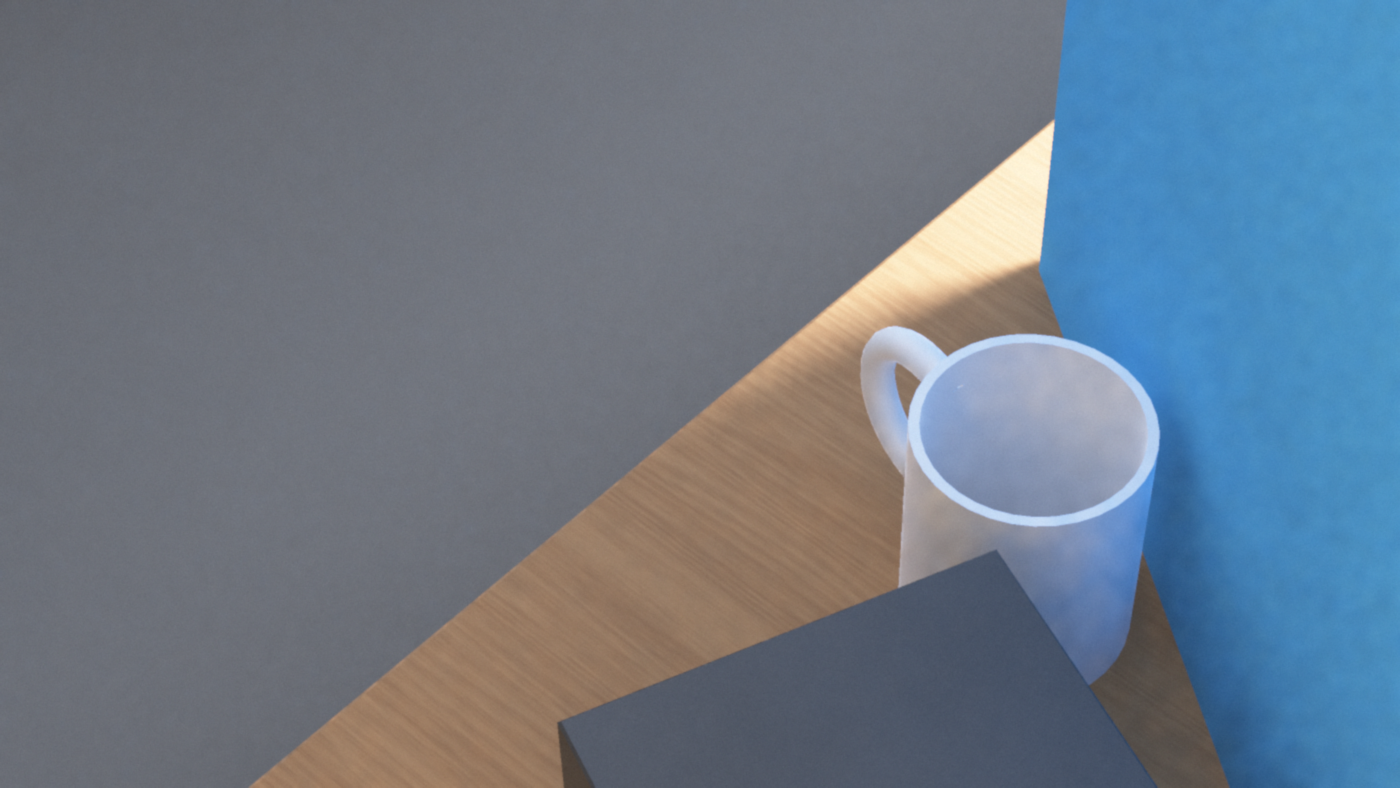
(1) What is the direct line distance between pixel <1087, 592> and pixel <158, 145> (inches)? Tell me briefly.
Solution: Approximately 47.2 in.
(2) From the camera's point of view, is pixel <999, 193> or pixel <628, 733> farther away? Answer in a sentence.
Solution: Pixel <999, 193> is further.
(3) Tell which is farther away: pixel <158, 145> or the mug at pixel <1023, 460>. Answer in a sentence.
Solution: The more distant is pixel <158, 145>.
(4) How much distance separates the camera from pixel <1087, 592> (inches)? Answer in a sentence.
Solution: That's 29.5 in.
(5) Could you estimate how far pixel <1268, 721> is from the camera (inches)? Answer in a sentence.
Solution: The camera is 28.3 in from pixel <1268, 721>.
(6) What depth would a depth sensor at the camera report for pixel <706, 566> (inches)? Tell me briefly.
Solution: About 32.2 in from the camera.
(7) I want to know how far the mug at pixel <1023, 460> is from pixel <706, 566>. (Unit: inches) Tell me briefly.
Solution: Estimated: 3.8 in.
